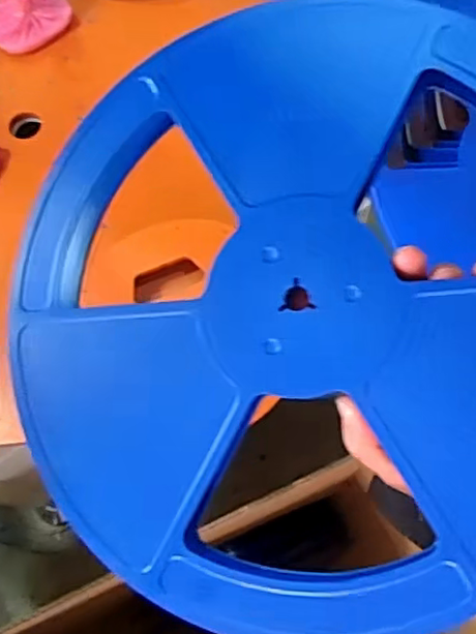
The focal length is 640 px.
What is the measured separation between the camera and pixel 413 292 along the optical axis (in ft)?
1.015

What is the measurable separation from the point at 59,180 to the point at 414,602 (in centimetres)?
28.9

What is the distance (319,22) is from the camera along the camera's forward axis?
13.18 inches

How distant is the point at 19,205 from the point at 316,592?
2.265 ft

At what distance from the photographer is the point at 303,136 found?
1.117 feet

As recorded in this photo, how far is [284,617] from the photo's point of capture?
300 millimetres

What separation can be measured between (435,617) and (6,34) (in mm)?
907

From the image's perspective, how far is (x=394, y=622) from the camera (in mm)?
284

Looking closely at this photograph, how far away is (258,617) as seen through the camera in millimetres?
302

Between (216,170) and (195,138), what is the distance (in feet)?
0.074

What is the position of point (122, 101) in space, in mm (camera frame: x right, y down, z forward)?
(-64, -123, 374)

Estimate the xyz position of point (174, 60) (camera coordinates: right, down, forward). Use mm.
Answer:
(-34, -144, 364)

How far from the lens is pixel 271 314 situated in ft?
1.080

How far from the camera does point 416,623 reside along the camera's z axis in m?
0.280

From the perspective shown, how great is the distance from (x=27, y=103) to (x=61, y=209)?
0.610 meters

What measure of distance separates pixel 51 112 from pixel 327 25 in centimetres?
65.8

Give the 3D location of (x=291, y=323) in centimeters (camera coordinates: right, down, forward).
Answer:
(2.8, 0.3, 32.6)

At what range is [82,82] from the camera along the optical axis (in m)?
0.907
